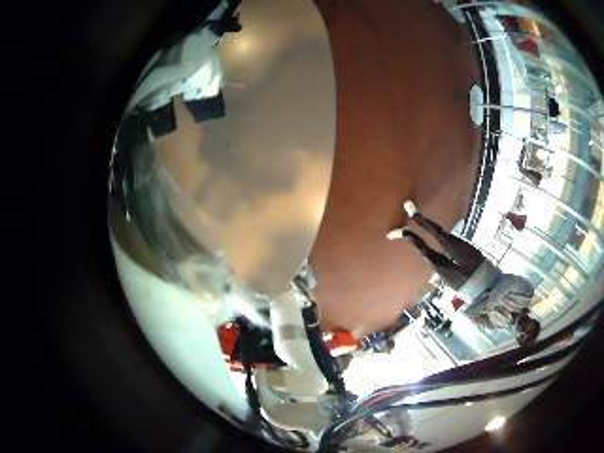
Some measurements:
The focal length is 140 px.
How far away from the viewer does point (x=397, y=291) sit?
approx. 93.3 inches
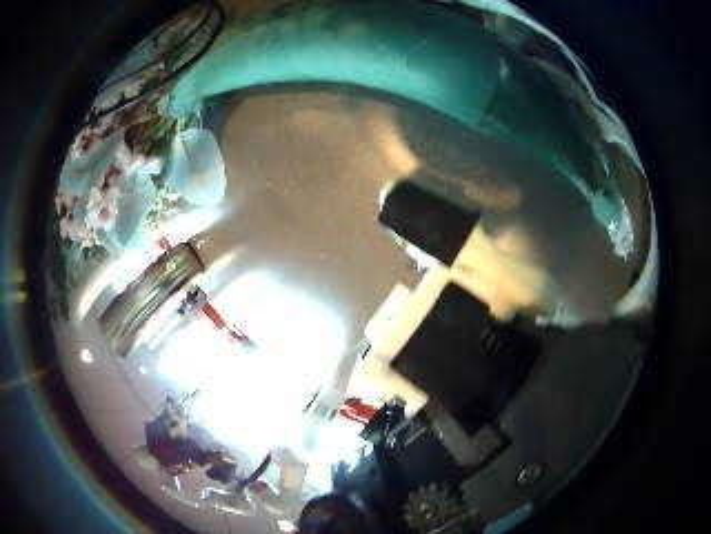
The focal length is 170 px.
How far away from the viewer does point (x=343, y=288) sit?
approx. 4.7 inches
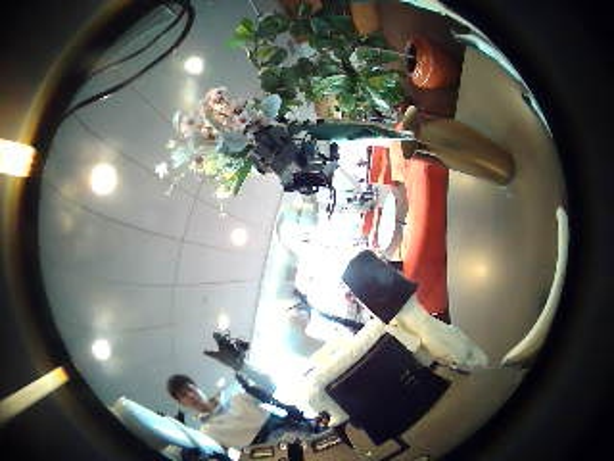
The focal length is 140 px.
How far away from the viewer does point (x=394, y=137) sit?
approx. 8.3 inches
